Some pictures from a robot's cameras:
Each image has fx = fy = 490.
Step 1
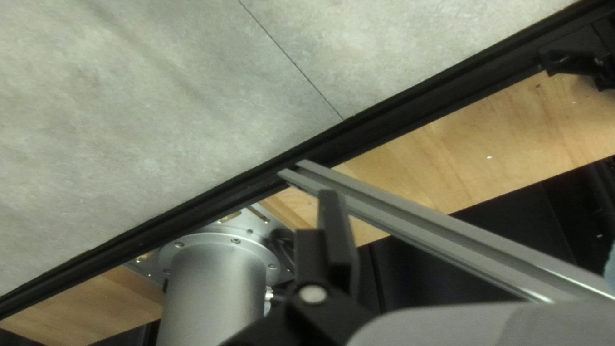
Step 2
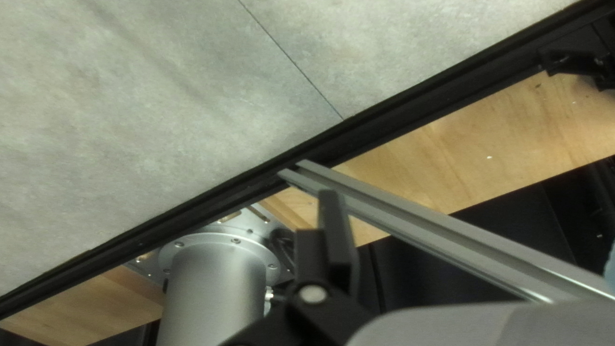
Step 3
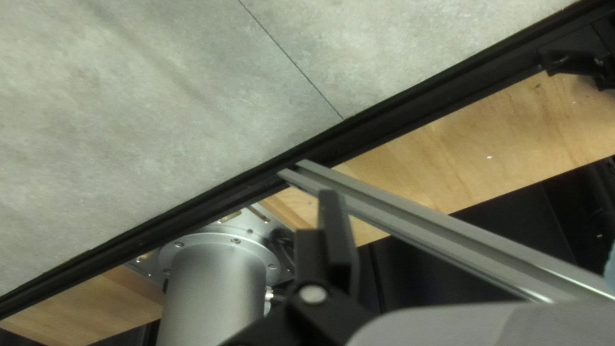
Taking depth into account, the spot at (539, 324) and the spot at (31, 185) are 43.1 centimetres apart.
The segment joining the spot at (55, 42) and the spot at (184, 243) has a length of 22.5 centimetres.
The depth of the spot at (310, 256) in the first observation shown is 12.9 centimetres.
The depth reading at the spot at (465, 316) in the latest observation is 8.2 centimetres.
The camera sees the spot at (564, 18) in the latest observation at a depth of 29.3 centimetres.
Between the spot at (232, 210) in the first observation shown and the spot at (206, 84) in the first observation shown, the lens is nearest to the spot at (206, 84) in the first observation shown.
